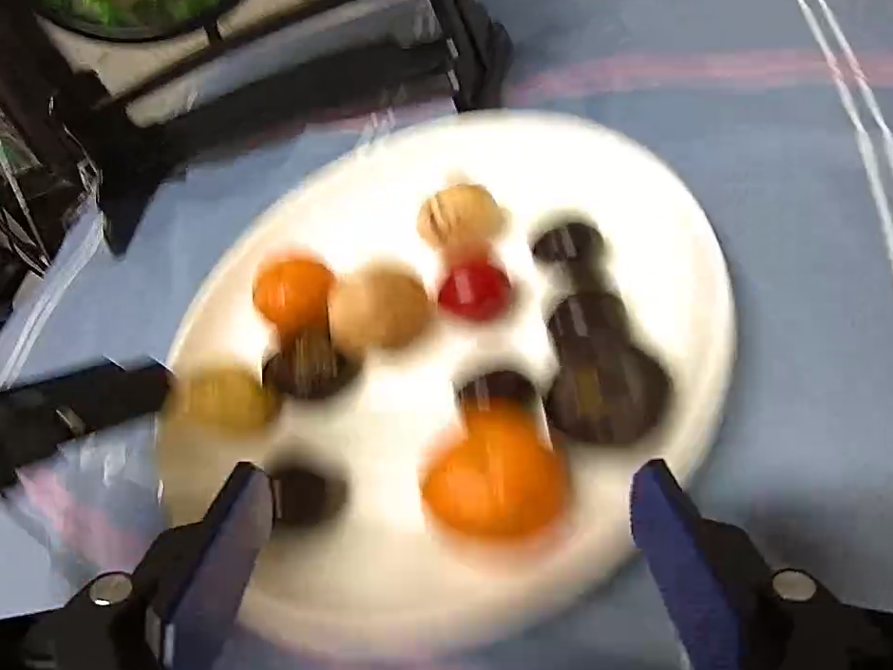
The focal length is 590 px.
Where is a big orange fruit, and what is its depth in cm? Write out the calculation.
Position in the image: (496, 484)
Endpoints: (424, 473), (566, 473)
Size in pixels = 566 - 424 = 142 px
Physical size ≈ 4.3 cm
Depth = focal length × physical size / size in pixels = 590 × 4.3 / 142 = 17.9 cm
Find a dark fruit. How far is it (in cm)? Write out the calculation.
Position in the image: (306, 368)
Endpoints: (285, 396), (333, 345)
Size in pixels = √((333 - 285)² + (396 - 345)²) = 70 px
Physical size ≈ 3.1 cm
Depth = focal length × physical size / size in pixels = 590 × 3.1 / 70 = 26.1 cm
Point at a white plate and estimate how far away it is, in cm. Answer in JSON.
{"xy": [374, 583], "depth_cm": 19.3}
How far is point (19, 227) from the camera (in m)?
1.487
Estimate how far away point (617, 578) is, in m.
0.172
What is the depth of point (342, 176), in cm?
31.7
